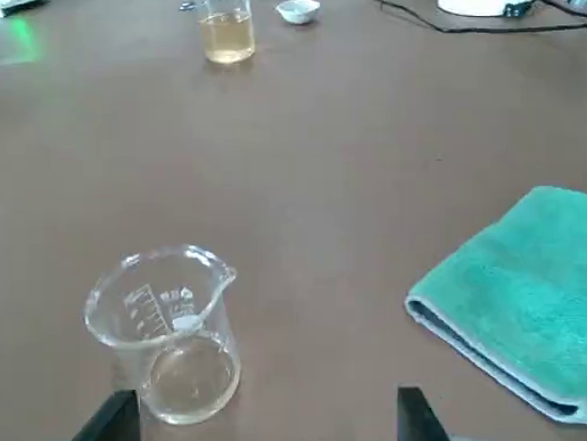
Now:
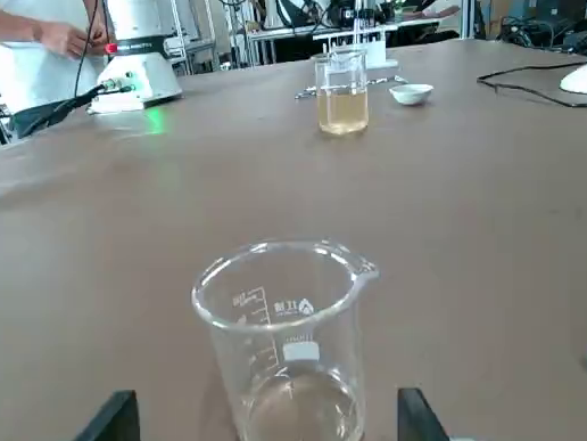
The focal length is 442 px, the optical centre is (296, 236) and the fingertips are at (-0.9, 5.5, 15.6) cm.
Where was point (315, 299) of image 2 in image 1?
[193, 286]
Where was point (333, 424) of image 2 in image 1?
[217, 377]
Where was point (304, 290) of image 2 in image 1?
[183, 281]
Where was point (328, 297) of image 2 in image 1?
[202, 287]
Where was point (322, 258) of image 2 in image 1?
[192, 261]
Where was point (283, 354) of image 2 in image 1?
[173, 326]
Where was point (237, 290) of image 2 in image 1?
[125, 293]
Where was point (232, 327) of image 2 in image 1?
[126, 346]
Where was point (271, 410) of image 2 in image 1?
[168, 375]
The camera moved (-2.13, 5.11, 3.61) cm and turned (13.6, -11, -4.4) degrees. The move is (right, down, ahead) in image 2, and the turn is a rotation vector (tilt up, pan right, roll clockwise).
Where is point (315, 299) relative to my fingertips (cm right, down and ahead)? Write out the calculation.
Same point in image 1: (193, 286)
Lens distortion: small
Without the rotation = (193, 286) rotated by (-13.6, 11, 4.4) degrees = (269, 389)
Shift in y = 389 − 299 = 90 px
Pixels from centre = 389 − 236 = 153 px
Depth = (focal length × move down − pixels from centre × move ahead) / shift = (442 × 5.11 − 153 × 3.61) / 90 = (2258.62 − 552.33) / 90 = 1706.29 / 90 = 19.0 cm
Right of the camera = (x − centre x) × depth / focal length = (315 − 296) × 19.0 / 442 = 0.8 cm
Down from the camera = (y − centre y) × depth / focal length = (299 − 236) × 19.0 / 442 = 2.7 cm
Offset = (right, down, depth) − fingertips = (0.8, 2.7, 19.0) − (-0.9, 5.5, 15.6) = (1.7, -2.8, 3.4) cm
Between the fingers? no
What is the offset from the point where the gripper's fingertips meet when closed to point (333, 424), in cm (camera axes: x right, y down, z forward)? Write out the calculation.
Same point in image 1: (217, 377)
Lens distortion: small
Without the rotation = (217, 377) rotated by (-13.6, 11, 4.4) degrees = (283, 497)
Shift in y = 497 − 424 = 73 px
Pixels from centre = 497 − 236 = 261 px
Depth = (focal length × move down − pixels from centre × move ahead) / shift = (442 × 5.11 − 261 × 3.61) / 73 = (2258.62 − 942.21) / 73 = 1316.41 / 73 = 18.0 cm
Right of the camera = (x − centre x) × depth / focal length = (333 − 296) × 18.0 / 442 = 1.5 cm
Down from the camera = (y − centre y) × depth / focal length = (424 − 236) × 18.0 / 442 = 7.7 cm
Offset = (right, down, depth) − fingertips = (1.5, 7.7, 18.0) − (-0.9, 5.5, 15.6) = (2.4, 2.2, 2.4) cm
Between the fingers? no
